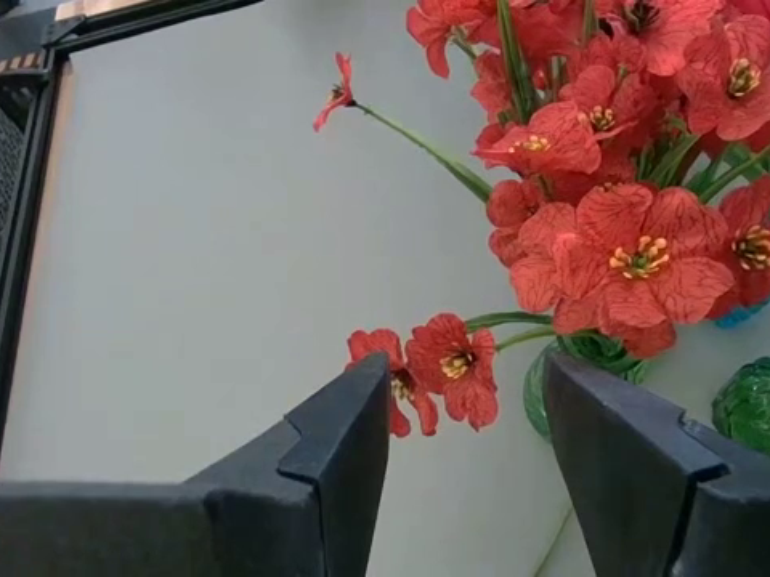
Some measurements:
Tell me whether the small frilly red bloom @ [449, 358] or the green flower stem @ [459, 170] is closer to the end effector's fingertips. Answer: the small frilly red bloom
